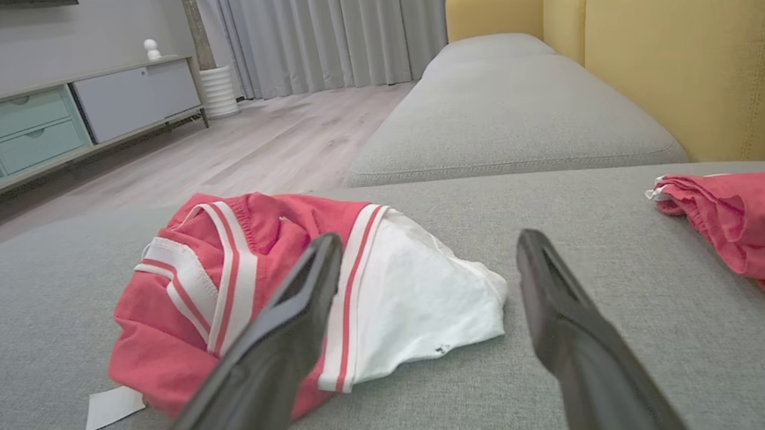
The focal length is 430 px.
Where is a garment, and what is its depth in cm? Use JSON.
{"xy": [419, 300], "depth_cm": 26.3}
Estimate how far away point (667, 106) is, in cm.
75.5
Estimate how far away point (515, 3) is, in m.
2.54
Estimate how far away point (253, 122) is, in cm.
302.1
